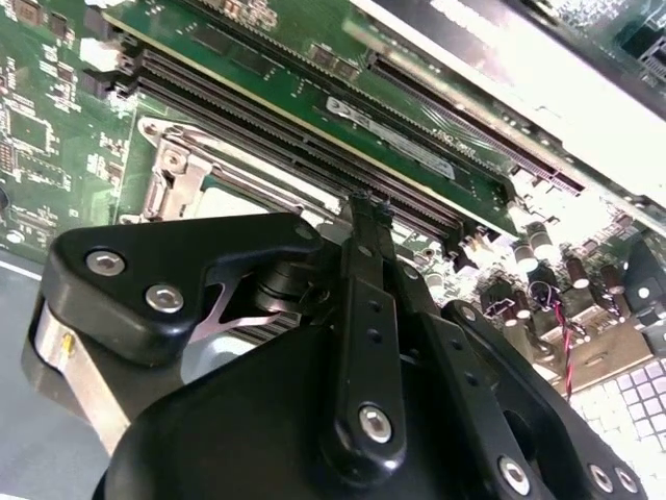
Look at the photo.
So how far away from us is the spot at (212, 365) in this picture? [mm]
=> 239 millimetres.
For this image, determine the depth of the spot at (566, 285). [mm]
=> 188 millimetres.
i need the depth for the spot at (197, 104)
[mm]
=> 144 millimetres.
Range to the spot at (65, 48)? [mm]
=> 140 millimetres.
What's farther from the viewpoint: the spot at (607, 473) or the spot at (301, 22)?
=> The spot at (301, 22).
